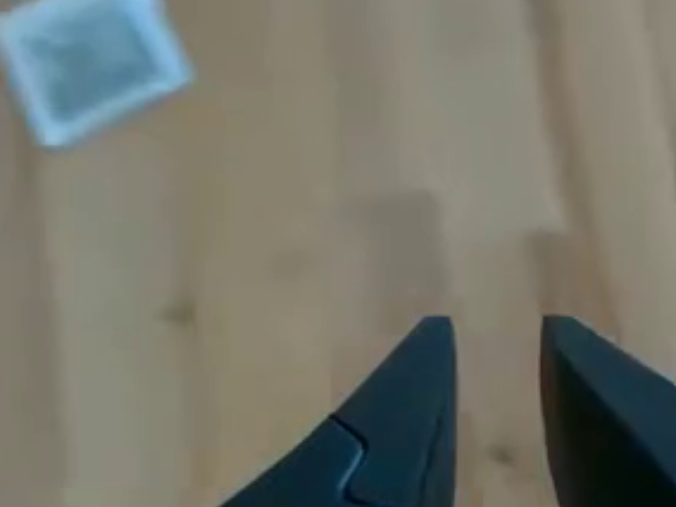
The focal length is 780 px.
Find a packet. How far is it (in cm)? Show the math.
Position in the image: (89, 48)
Opposite edges: (10, 90), (167, 15)
Size in pixels = √((167 - 10)² + (90 - 15)²) = 174 px
Actual size ≈ 6.1 cm
Depth = focal length × actual size / size in pixels = 780 × 6.1 / 174 = 27.3 cm
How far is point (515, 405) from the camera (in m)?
0.265
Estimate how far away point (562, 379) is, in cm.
9.4
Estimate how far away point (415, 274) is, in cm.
27.0
